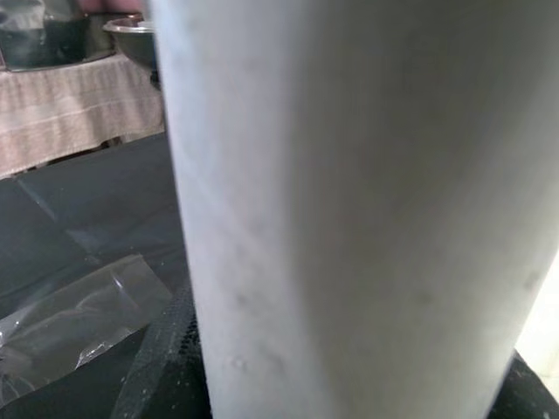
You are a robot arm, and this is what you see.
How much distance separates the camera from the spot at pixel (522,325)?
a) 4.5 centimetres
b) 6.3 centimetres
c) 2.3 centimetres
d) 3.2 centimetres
b) 6.3 centimetres
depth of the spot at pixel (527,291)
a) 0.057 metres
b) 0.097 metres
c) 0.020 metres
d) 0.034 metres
a) 0.057 metres
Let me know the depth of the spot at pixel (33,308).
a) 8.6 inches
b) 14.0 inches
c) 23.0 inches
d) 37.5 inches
a) 8.6 inches
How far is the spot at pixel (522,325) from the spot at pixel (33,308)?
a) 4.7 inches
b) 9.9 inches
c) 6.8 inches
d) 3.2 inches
b) 9.9 inches
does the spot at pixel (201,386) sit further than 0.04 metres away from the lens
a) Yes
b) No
a) Yes
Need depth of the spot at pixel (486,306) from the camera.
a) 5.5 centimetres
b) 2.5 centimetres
a) 5.5 centimetres
